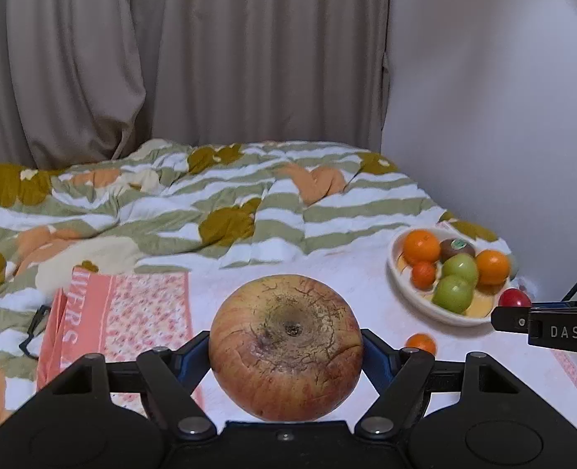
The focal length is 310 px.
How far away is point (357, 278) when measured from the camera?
410 mm

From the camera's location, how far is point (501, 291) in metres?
0.374

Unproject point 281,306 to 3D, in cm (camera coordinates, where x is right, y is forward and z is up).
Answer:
(-0.3, 12.5, -2.9)

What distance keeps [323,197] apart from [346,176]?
0.152 m

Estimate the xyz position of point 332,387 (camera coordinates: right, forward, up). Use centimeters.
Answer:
(1.7, 10.8, -5.8)

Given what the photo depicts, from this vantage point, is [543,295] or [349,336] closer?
[349,336]

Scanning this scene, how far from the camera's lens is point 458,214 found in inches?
41.82

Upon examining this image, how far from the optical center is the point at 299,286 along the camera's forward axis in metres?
0.134

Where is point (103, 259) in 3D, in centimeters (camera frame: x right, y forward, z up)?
(-43.6, 63.9, -4.9)

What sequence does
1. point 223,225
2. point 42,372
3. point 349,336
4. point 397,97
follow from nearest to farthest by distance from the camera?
point 349,336
point 42,372
point 223,225
point 397,97

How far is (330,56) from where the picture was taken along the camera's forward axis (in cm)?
129.8

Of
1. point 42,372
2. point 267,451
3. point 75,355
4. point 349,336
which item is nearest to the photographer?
point 267,451

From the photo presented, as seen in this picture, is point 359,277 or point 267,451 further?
point 359,277

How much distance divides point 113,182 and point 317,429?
1.063 m

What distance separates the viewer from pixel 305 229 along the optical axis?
2.763 feet

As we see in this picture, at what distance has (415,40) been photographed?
1.050 metres

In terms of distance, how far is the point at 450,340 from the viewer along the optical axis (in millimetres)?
330

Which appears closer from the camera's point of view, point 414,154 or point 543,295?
point 543,295

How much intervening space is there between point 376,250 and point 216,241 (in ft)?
1.387

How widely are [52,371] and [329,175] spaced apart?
94.1 cm

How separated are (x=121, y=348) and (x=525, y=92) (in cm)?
113.2

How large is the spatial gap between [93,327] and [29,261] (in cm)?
51.9

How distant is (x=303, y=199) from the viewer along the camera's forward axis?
0.916m
